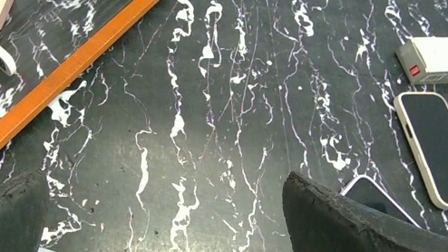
required lateral move for the phone case @ (441, 203): Right
end effector to the phone case @ (441, 203) axial: 136mm
